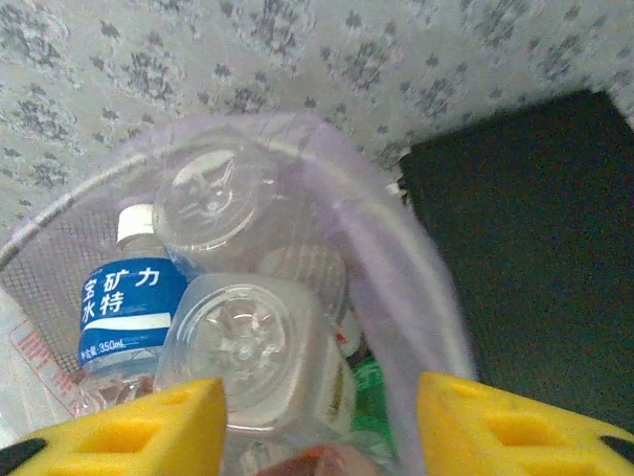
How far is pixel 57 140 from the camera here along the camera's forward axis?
1.282ft

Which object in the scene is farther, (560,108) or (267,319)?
(560,108)

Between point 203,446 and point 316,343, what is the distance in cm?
7.2

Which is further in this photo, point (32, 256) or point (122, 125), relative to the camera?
point (122, 125)

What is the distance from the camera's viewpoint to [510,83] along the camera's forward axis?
0.40 m

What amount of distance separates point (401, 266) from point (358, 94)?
0.29 metres

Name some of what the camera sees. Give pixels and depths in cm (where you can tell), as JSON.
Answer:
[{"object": "bin", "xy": [394, 251], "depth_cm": 13.9}, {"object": "flat black box", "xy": [535, 261], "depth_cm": 33.9}, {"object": "clear bottle", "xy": [255, 349]}, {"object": "blue-labelled bottle", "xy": [126, 302], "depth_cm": 19.0}]

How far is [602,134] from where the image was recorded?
372mm

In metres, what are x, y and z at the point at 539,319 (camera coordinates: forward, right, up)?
(0.318, 0.174, -0.064)

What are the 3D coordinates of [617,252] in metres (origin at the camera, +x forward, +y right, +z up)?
(0.322, 0.240, -0.012)

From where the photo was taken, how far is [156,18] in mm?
301

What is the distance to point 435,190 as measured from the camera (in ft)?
1.30

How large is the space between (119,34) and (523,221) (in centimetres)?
36.3

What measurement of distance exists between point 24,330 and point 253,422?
12.6cm

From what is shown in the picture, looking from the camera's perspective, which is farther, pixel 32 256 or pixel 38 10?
pixel 38 10

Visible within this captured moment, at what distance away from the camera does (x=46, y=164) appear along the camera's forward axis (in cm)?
41.6

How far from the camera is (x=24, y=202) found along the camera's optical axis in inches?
18.19

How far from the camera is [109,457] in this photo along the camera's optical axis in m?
0.06
